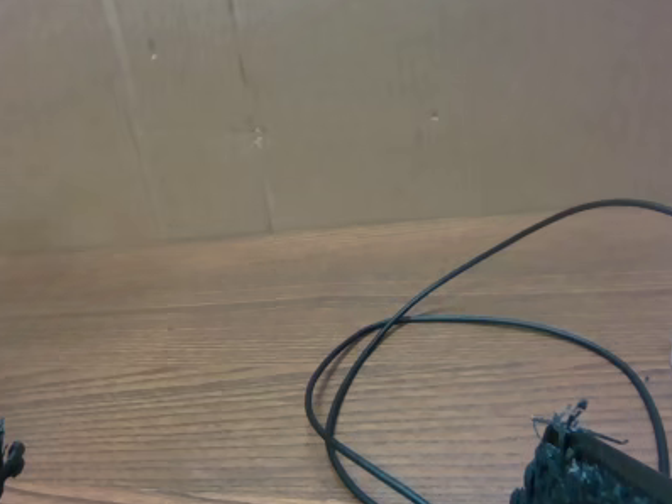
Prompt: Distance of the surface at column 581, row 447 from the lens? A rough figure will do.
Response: 3 inches

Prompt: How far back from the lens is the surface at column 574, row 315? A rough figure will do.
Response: 17 inches

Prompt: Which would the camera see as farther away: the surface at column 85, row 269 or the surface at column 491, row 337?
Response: the surface at column 85, row 269

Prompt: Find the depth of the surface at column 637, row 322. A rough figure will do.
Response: 17 inches

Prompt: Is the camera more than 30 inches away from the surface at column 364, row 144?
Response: nope

